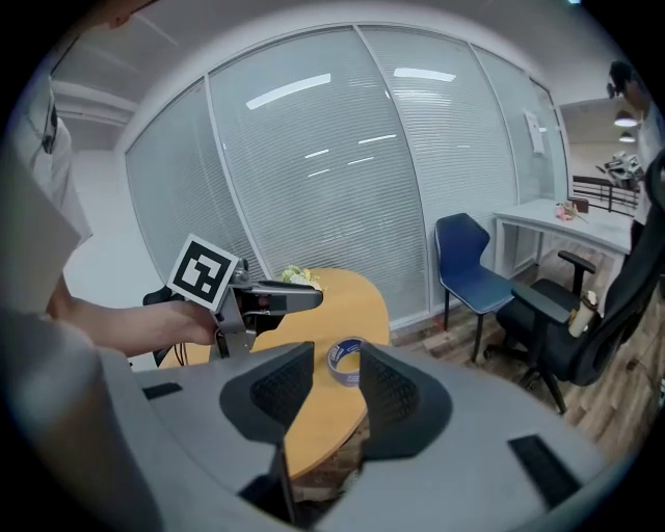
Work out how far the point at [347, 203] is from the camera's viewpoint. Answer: About 87.7 cm.
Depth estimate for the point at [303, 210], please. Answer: About 88.3 cm.
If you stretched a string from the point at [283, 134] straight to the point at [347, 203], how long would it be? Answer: About 56.0 cm.
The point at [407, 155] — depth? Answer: About 77.8 cm.
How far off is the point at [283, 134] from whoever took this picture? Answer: About 71.9 cm.
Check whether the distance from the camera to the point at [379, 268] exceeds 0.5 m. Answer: Yes.
